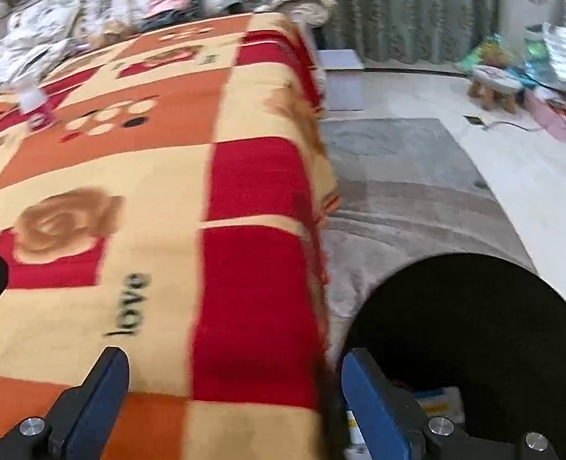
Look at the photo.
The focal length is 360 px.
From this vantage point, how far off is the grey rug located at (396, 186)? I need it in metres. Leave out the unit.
1.064
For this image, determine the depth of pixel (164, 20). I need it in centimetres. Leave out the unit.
115.6
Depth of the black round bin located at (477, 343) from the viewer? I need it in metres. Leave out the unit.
0.266
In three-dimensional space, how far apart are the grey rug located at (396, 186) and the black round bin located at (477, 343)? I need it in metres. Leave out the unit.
0.849
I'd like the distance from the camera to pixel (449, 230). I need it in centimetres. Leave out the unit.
92.0
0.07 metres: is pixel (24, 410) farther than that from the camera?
Yep
